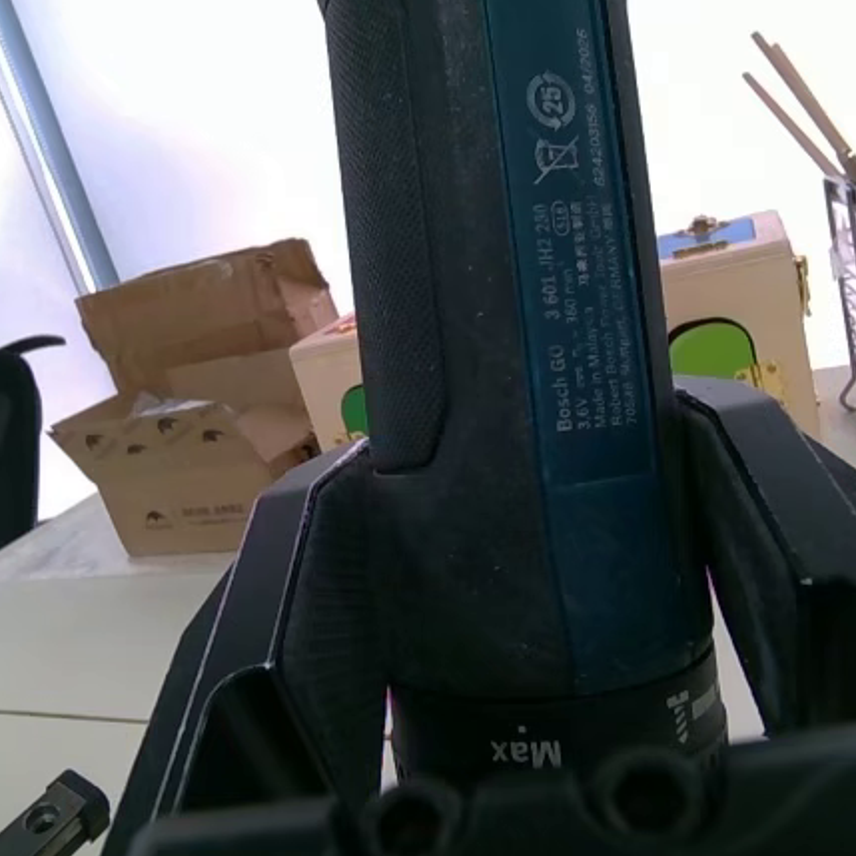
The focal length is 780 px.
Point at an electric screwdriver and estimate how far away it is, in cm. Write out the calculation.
Position in the image: (545, 601)
Endpoints: (363, 358), (664, 323)
Span in the image = √((664 - 363)² + (358 - 323)²) = 303 px
Physical span ≈ 3.2 cm
Depth = focal length · physical span / span in the image = 780 · 3.2 / 303 = 8.2 cm
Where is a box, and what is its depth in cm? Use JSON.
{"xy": [328, 358], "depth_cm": 45.6}
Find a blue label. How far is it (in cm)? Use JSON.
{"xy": [633, 611], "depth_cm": 8.0}
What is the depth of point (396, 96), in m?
0.078
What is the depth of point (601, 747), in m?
0.080
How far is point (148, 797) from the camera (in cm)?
5.6
